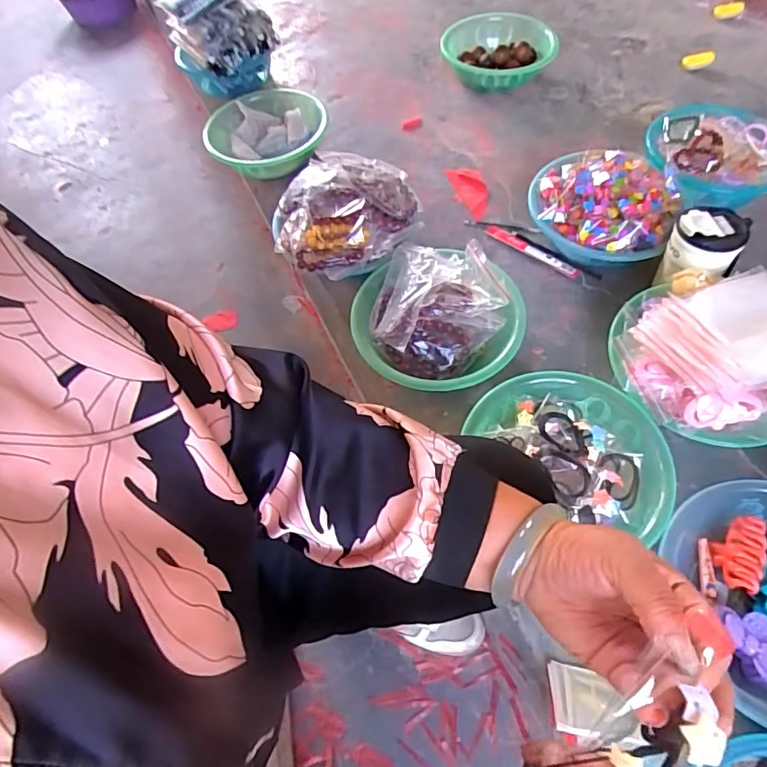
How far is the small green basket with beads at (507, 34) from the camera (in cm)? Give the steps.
Endpoints: (440, 51), (559, 51)
Real size ~ 24.6 cm
Apparent size = 559 - 440 = 119 px
Focal length ~ 520 px
Depth = focal length * real size / apparent size = 520 * 24.6 / 119 = 107.5 cm
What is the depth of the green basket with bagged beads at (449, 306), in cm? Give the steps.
Endpoints: (350, 317), (526, 317)
Real size ~ 25.0 cm
Apparent size = 526 - 350 = 176 px
Depth = focal length * real size / apparent size = 520 * 25.0 / 176 = 73.9 cm
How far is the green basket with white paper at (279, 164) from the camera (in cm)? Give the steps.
Endpoints: (202, 133), (324, 133)
Real size ~ 25.0 cm
Apparent size = 324 - 202 = 122 px
Depth = focal length * real size / apparent size = 520 * 25.0 / 122 = 106.6 cm
